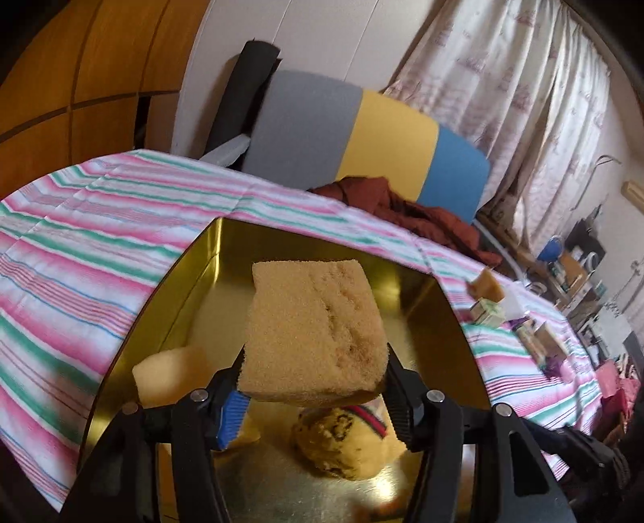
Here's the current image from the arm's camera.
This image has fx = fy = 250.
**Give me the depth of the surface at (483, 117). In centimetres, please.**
That's 86 cm.

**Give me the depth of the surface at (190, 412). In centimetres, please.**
That's 6 cm.

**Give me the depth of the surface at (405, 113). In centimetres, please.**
That's 82 cm.

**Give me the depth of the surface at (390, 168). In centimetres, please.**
That's 91 cm.

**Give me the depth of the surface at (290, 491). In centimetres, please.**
That's 12 cm.

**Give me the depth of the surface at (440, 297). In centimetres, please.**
That's 26 cm.

